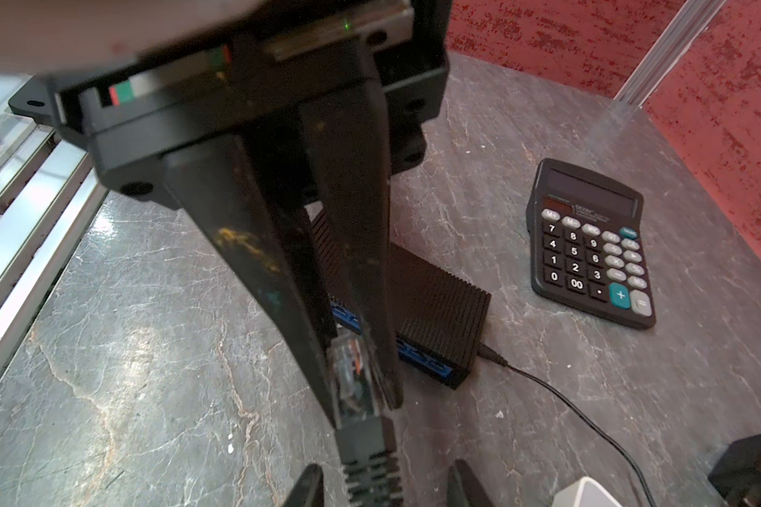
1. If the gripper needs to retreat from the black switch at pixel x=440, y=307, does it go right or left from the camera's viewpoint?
left
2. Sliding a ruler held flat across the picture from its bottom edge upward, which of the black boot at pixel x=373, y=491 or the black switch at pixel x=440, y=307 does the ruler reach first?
the black boot
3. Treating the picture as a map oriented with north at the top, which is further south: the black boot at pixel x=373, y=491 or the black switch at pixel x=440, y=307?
the black boot
